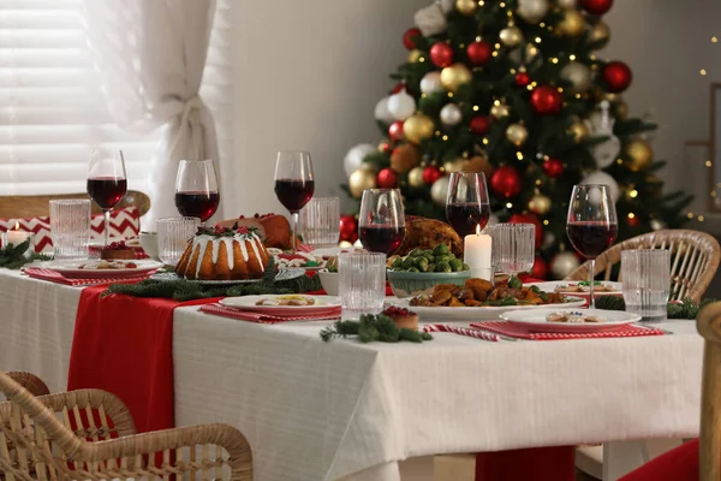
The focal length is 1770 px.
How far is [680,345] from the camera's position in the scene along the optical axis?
2.47 meters

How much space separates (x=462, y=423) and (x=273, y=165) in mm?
5329

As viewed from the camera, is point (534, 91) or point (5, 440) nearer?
point (5, 440)

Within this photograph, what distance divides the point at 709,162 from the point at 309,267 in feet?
16.7

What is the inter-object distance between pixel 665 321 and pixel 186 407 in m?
0.80

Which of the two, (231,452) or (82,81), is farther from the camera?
(82,81)

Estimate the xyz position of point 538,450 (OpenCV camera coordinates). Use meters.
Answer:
(0.31, 0.36, 3.04)

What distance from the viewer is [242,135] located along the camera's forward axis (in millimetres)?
7533

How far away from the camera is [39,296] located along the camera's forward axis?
12.0 ft

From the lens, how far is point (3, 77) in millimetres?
6940

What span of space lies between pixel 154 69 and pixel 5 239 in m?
2.91

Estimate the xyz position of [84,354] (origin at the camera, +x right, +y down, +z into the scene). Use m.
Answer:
(-0.52, 0.21, 3.34)

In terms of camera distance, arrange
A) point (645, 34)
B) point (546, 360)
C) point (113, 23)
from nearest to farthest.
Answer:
1. point (546, 360)
2. point (113, 23)
3. point (645, 34)

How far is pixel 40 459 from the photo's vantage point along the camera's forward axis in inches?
100.0

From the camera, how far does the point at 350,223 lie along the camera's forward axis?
7456 mm

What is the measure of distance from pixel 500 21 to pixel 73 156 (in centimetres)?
182

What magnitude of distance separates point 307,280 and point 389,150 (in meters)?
4.17

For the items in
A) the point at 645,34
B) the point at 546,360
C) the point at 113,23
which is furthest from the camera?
the point at 645,34

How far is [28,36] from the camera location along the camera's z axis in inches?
275

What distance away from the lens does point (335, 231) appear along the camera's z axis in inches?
158

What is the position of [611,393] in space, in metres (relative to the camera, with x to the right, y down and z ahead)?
(0.35, 0.21, 2.45)

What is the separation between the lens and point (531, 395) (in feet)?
7.87
